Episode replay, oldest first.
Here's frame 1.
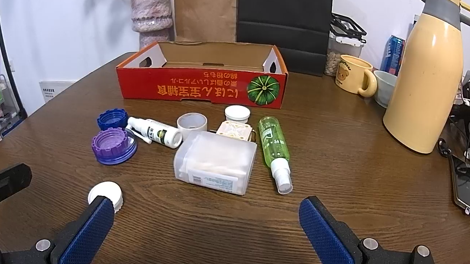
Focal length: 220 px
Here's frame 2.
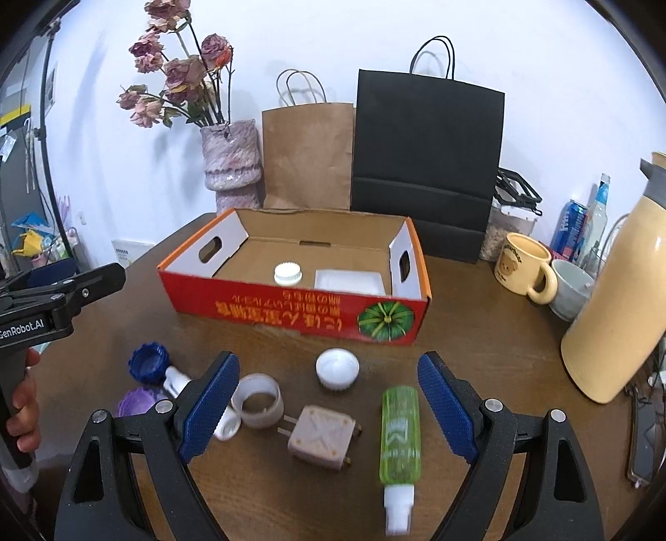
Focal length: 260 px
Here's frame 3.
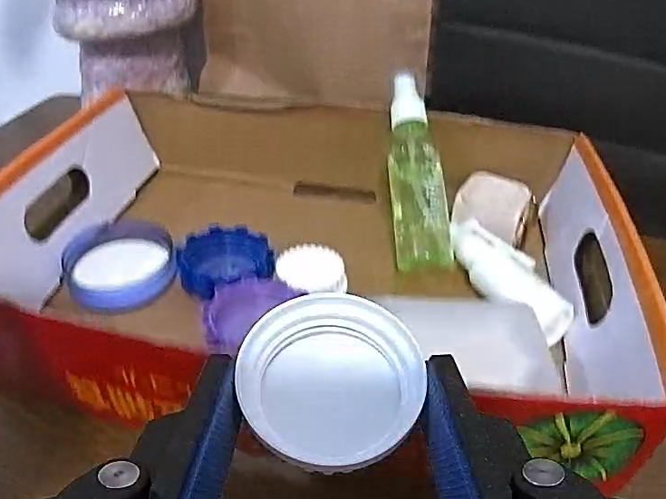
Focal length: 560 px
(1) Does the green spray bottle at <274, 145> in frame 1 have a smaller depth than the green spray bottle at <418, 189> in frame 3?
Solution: yes
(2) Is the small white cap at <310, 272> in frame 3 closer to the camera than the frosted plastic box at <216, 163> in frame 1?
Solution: no
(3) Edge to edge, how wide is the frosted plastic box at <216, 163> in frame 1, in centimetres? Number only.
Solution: 8
